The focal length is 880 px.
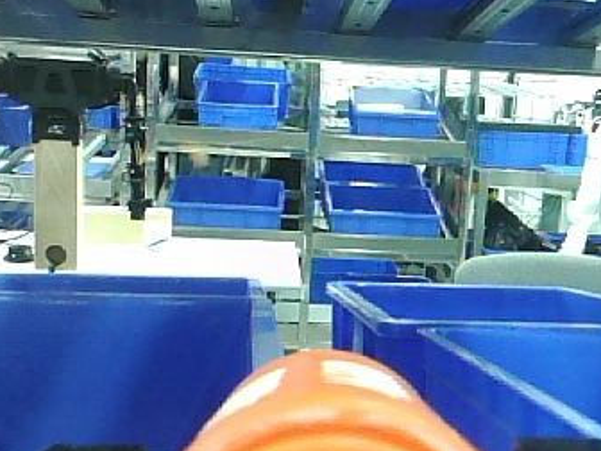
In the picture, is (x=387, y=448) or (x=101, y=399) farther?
(x=101, y=399)

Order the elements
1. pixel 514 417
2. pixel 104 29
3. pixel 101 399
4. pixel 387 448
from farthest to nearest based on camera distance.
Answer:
pixel 104 29 > pixel 101 399 > pixel 514 417 > pixel 387 448

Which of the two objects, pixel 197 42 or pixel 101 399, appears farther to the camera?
pixel 197 42

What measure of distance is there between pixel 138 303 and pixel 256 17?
0.40 m

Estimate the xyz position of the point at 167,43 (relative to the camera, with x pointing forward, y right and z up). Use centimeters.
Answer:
(100.3, -15.1, 20.6)

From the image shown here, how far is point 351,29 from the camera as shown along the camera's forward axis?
39.88 inches

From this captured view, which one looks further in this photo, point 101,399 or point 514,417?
point 101,399

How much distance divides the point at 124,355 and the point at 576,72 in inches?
31.23

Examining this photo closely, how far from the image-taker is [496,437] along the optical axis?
1.778ft

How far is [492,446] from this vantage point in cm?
55.9

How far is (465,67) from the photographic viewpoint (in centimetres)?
121.9

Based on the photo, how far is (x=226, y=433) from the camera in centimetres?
9.0

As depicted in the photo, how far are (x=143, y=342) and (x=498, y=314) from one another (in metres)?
0.58

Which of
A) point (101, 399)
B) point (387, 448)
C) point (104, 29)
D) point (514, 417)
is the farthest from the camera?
point (104, 29)

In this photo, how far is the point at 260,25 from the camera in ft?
3.32

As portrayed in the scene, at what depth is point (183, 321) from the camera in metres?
0.73

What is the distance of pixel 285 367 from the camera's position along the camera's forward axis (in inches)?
5.27

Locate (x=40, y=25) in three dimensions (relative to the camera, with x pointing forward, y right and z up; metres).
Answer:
(1.008, -0.295, 0.227)

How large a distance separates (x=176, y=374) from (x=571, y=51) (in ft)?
2.18

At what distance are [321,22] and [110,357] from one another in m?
0.49

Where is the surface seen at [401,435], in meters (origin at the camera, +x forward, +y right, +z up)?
(0.086, 0.010, -0.021)

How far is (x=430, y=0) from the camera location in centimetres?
99.2

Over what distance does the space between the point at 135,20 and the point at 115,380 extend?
455mm
